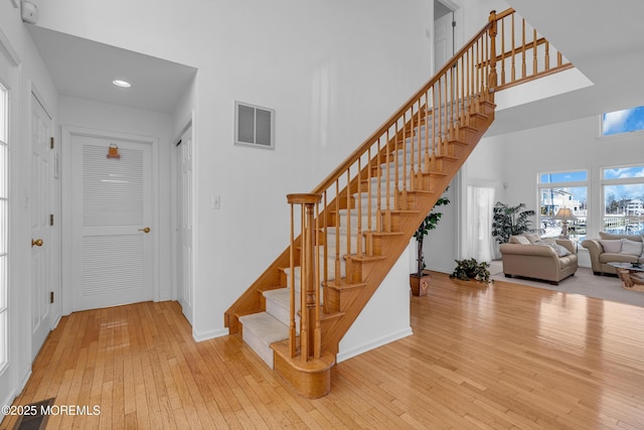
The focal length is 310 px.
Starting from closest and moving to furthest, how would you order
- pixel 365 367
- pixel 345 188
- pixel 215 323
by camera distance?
pixel 365 367, pixel 215 323, pixel 345 188

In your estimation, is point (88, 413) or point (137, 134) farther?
point (137, 134)

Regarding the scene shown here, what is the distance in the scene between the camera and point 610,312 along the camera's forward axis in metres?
3.69

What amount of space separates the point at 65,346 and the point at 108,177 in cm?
188

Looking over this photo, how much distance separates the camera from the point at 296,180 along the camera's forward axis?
10.5 ft

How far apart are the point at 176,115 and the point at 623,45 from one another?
4063mm

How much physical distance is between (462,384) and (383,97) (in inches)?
120

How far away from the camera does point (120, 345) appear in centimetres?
260

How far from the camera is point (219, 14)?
279 centimetres

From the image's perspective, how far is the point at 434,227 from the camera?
4.62 m

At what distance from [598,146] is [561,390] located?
7.30 meters

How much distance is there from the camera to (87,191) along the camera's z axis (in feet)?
11.4

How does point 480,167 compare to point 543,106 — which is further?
point 480,167

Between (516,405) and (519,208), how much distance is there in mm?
7473

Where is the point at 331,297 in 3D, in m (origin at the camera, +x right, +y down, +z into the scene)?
(0.07, 0.62, 2.32)

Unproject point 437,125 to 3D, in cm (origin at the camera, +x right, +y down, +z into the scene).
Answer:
(143, -111, 386)

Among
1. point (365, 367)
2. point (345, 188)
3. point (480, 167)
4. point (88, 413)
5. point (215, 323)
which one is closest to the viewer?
point (88, 413)

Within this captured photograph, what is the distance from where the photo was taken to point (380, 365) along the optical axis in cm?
238

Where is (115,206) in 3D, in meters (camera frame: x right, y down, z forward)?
(-2.43, -0.09, 3.65)

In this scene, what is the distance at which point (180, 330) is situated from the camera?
2945 mm

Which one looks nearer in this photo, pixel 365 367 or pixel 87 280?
pixel 365 367

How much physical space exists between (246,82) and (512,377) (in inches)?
128

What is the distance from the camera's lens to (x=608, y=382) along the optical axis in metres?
2.15
